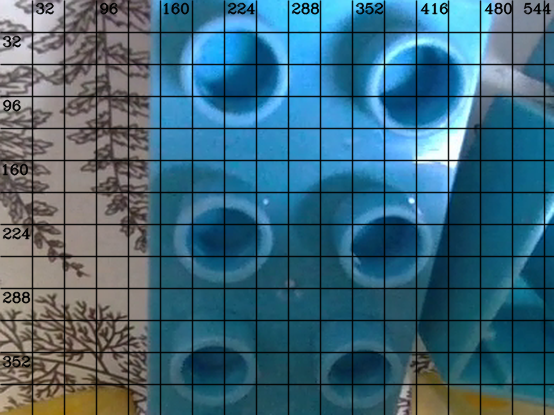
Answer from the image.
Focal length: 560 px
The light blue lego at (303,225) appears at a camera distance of 6 centimetres.
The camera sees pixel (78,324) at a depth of 8 centimetres.
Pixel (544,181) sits 6 centimetres from the camera.
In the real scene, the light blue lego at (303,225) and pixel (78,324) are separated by 5 centimetres, point to point.
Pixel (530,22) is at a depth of 7 centimetres.
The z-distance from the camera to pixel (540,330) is 7 centimetres.
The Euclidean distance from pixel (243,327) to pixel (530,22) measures 5 centimetres.
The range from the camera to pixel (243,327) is 6 centimetres.
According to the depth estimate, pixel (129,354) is 9 centimetres from the camera.
